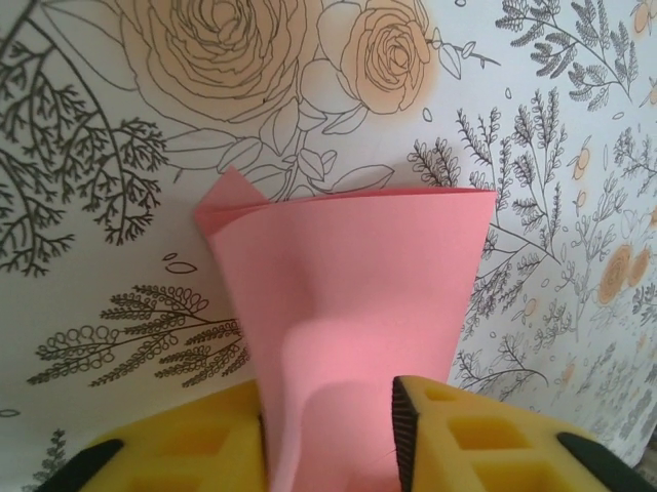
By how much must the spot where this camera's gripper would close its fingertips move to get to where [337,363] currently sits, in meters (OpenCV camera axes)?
(0.000, -0.004, 0.011)

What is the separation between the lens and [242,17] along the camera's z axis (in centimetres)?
7.5

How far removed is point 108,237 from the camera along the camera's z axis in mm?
73

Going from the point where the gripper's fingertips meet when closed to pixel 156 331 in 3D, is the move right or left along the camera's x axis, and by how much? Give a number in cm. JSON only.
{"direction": "left", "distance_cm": 3.9}

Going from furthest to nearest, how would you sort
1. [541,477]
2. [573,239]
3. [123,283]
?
[573,239] > [123,283] > [541,477]

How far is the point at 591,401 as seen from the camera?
29.5 centimetres

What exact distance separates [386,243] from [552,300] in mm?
137

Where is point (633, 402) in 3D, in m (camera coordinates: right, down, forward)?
(0.289, 0.149, 0.379)

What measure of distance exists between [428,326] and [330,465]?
1.98 inches

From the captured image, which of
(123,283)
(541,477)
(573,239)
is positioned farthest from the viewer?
(573,239)

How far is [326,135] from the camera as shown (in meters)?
0.094

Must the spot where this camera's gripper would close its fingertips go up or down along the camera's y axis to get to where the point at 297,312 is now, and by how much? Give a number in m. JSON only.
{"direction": "up", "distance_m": 0.019}

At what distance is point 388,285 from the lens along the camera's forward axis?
4.26 inches

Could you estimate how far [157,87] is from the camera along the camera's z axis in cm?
7.1

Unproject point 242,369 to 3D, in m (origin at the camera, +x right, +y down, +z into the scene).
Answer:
(-0.022, 0.031, 0.100)

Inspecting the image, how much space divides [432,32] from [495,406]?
0.090m

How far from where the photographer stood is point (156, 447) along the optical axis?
0.062m

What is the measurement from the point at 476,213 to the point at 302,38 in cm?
7.5

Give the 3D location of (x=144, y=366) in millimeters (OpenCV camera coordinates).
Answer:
(-40, 26, 85)

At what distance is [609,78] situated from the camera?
164mm

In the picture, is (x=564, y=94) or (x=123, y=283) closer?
(x=123, y=283)

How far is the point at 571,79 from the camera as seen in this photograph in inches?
5.79

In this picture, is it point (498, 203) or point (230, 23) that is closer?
point (230, 23)

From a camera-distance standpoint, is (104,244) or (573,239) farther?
(573,239)

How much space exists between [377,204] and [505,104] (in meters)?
0.065

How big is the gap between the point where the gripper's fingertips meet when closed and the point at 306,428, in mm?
18
